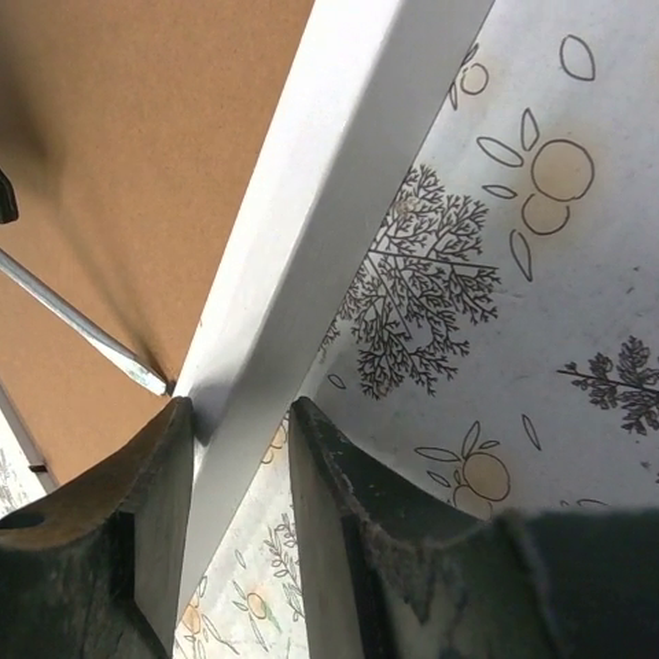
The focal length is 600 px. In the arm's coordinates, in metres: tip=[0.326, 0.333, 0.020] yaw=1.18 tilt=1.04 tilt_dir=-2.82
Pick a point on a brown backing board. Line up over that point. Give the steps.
Brown backing board: at (116, 95)
Going straight down, the gripper lands at: (241, 409)
Error right in the picture ≈ -0.041 m
Error up in the picture ≈ 0.081 m
Picture right, in the arm's axes = (cos(yaw), sin(yaw)) = (cos(1.18), sin(1.18)) = (0.381, 0.925)
Picture up, in the arm's axes = (-sin(yaw), cos(yaw)) = (-0.925, 0.381)
Move = error right × picture right + error up × picture up = -0.041 × (0.381, 0.925) + 0.081 × (-0.925, 0.381) = (-0.091, -0.007) m
Target = tip + move = (0.326, 0.333) + (-0.091, -0.007) = (0.235, 0.326) m
Distance to move = √((-0.091)² + (-0.007)²) = 0.091 m
Lined up before the move (within 0.02 m)? 0.091 ≥ 0.02, so no
